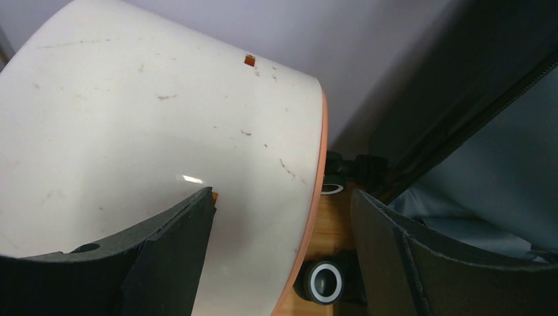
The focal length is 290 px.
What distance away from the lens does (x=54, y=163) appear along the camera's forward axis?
127 millimetres

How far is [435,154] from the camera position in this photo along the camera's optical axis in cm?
24.0

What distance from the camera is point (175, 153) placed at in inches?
5.66

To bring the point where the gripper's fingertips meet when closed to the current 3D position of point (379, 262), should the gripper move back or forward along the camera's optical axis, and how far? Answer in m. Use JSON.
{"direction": "back", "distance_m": 0.045}

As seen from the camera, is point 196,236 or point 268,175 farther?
point 268,175

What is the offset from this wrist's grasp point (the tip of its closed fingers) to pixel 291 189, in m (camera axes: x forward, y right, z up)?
(0.012, 0.005, 0.001)

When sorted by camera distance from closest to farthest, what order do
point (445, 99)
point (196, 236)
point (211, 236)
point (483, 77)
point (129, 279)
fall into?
point (129, 279), point (196, 236), point (211, 236), point (483, 77), point (445, 99)

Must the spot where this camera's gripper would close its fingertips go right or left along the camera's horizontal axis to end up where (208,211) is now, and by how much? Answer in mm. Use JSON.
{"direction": "left", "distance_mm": 35}

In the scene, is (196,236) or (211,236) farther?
(211,236)

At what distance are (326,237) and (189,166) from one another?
338 millimetres

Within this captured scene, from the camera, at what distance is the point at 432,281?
68mm

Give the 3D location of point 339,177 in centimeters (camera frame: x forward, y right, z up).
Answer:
(39.2, 7.6, -2.3)

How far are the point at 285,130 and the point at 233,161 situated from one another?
0.037m

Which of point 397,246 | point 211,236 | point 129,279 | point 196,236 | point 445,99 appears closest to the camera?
point 129,279

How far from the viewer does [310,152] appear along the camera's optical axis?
0.169m

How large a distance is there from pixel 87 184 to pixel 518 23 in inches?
10.35

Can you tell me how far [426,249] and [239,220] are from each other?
98 mm

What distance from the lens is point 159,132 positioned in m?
0.143

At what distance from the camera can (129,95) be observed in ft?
0.468

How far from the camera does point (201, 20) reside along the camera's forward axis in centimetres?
24.5

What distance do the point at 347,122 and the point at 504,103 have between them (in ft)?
0.715

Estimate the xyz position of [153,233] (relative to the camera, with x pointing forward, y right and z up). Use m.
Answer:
(0.086, -0.040, -0.022)

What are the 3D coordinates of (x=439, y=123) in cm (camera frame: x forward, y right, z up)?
(23.7, 13.0, 3.1)

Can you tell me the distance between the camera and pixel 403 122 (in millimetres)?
307

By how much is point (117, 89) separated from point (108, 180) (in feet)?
0.149

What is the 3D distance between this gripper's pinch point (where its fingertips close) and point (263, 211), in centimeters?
1.5

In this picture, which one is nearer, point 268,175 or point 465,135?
point 268,175
